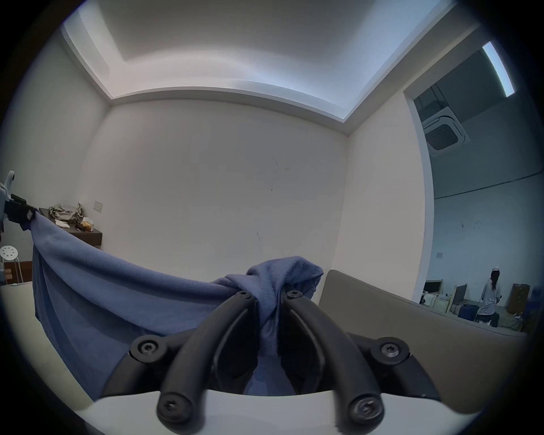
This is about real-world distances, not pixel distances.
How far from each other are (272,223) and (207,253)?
578 millimetres

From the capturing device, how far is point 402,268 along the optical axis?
0.611 metres

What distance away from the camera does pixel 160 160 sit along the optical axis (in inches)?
47.13

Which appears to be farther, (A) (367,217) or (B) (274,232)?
(B) (274,232)

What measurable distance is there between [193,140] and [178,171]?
32.4cm

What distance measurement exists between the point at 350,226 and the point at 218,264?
3.617 feet

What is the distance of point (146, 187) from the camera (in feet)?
3.804

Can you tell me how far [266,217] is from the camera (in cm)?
128.4

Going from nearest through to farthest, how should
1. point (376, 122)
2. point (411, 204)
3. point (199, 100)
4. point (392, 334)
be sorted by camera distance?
point (392, 334) < point (411, 204) < point (376, 122) < point (199, 100)

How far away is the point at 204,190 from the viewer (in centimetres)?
123.6

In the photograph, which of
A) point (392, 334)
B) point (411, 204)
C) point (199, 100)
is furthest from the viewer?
point (199, 100)

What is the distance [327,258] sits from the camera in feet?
4.331

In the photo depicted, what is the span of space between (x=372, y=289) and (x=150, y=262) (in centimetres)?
166.9

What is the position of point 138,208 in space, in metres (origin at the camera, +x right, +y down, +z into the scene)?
(-1.218, -0.086, 1.135)

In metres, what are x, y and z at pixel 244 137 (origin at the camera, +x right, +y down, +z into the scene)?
(-0.250, -0.723, 1.319)

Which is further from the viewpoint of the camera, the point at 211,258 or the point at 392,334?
the point at 211,258

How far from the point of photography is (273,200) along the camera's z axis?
130.4 centimetres

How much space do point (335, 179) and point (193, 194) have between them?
126.7 centimetres

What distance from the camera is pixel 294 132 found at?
4.554ft

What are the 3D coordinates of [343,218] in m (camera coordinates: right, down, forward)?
(0.631, 0.004, 1.332)

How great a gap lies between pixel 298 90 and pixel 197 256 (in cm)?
186.9

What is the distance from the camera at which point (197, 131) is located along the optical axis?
4.150 ft
